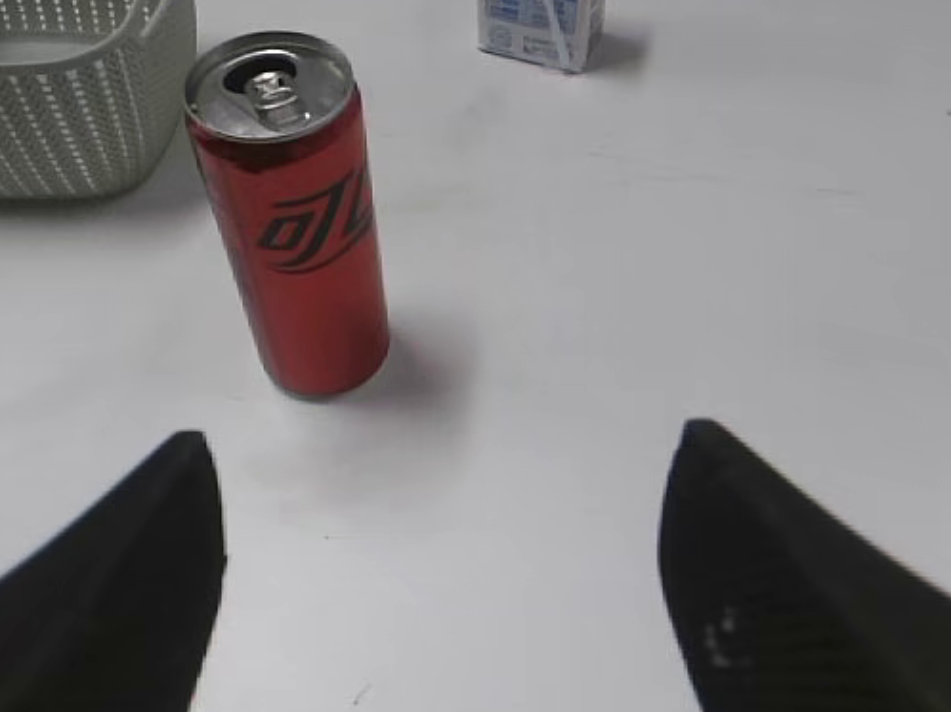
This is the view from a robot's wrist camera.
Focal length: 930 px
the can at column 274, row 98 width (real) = 0.052m.
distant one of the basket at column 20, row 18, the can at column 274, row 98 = The basket.
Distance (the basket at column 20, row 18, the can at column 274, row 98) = 0.343m.
